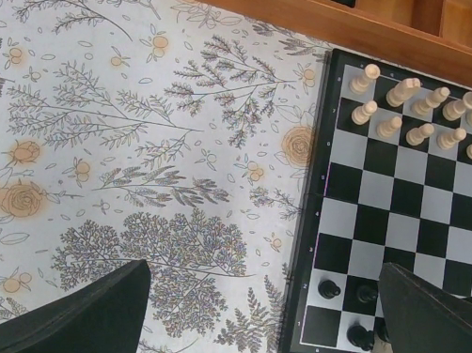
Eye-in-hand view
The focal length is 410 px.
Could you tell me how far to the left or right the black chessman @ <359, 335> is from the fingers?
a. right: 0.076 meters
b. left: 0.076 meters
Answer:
a. right: 0.076 meters
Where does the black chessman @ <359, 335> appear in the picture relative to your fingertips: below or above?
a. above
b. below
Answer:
b. below
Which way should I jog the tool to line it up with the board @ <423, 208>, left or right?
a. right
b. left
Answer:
a. right
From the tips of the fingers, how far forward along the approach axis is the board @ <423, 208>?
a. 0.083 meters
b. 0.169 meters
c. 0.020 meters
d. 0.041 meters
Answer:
b. 0.169 meters
